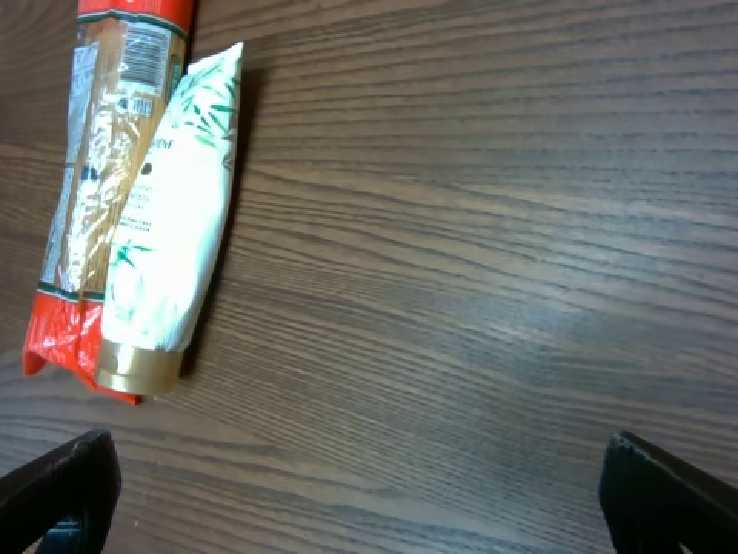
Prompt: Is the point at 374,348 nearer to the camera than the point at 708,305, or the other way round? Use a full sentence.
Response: In the comparison between the point at 708,305 and the point at 374,348, the closer to the camera is the point at 708,305.

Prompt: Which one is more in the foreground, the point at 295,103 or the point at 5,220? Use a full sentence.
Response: Between the point at 295,103 and the point at 5,220, the one more in the foreground is the point at 295,103.

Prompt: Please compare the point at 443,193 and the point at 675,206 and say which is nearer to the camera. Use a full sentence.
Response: Looking at the point at 443,193 and the point at 675,206, what sits nearer the lens is the point at 675,206.

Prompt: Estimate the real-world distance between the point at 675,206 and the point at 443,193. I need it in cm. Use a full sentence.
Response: A straight line from the point at 675,206 to the point at 443,193 would be 10.7 cm long.

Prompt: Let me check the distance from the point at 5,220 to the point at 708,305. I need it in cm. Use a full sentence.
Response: Going straight from the point at 5,220 to the point at 708,305 covers 48.6 cm.

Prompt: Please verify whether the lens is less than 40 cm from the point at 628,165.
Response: yes

